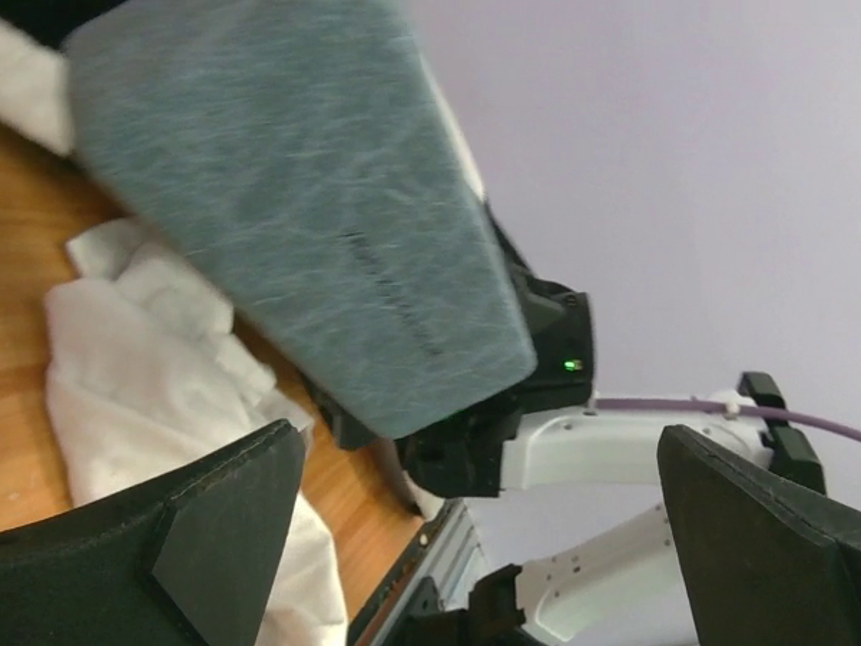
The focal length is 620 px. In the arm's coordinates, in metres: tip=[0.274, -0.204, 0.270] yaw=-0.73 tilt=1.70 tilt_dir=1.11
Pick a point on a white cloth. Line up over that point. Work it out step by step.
White cloth: at (159, 387)
Going straight down, the gripper lands: left of the image
Offset right in the image ≈ 0.015 m
Offset up in the image ≈ 0.148 m
Image right, in the arm's axes = (cos(yaw), sin(yaw)) = (cos(-0.73), sin(-0.73)) = (0.745, -0.667)
Image up, in the arm's axes = (-sin(yaw), cos(yaw)) = (0.667, 0.745)
Move = offset right × image right + offset up × image up = 0.015 × (0.745, -0.667) + 0.148 × (0.667, 0.745) = (0.110, 0.100) m
Goal = tip + move = (0.274, -0.204) + (0.110, 0.100) = (0.384, -0.104) m
Distance to move = √(0.110² + 0.100²) = 0.149 m
Lined up before the move (within 0.02 m)? 0.149 ≥ 0.02, so no
